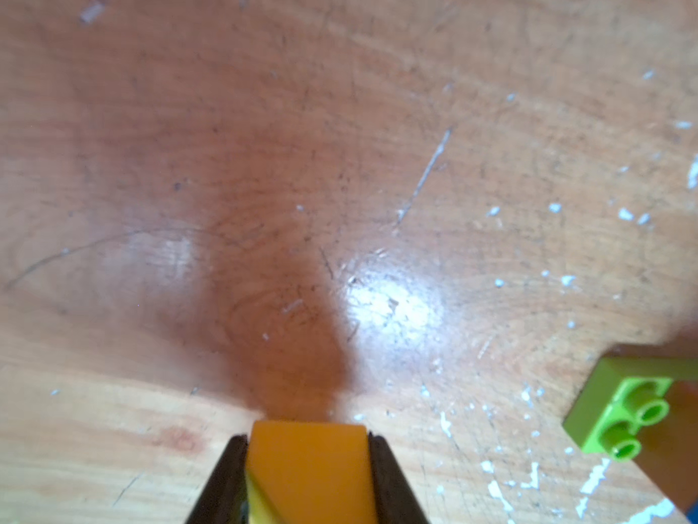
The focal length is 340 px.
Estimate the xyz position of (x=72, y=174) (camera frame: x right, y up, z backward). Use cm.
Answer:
(-6.0, 1.8, -6.6)

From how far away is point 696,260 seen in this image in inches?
4.42

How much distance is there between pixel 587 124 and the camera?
3.41 inches

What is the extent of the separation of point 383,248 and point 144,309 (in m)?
0.064

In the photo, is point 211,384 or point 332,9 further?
point 211,384

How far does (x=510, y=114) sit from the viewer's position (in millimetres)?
82

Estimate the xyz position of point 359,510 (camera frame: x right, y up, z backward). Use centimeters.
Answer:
(0.2, -4.6, -6.9)

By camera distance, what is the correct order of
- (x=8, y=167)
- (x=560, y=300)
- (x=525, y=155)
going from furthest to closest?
(x=560, y=300), (x=525, y=155), (x=8, y=167)

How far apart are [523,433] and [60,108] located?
165 millimetres

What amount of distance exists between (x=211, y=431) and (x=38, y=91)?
9.6cm

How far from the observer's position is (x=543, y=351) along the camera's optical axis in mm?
117

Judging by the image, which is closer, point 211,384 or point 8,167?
point 8,167

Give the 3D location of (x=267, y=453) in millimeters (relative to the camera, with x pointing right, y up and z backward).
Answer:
(-19, -41, -77)

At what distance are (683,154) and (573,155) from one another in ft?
0.096

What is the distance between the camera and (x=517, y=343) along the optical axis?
0.372 feet

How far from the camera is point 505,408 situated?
0.125 meters

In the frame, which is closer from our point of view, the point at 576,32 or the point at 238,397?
the point at 576,32

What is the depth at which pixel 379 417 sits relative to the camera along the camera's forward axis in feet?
0.381

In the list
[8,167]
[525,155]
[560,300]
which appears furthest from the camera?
[560,300]

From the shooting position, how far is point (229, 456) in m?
0.078

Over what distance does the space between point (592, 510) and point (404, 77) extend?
0.629 feet

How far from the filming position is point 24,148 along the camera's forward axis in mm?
62

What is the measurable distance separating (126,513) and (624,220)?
0.596 ft
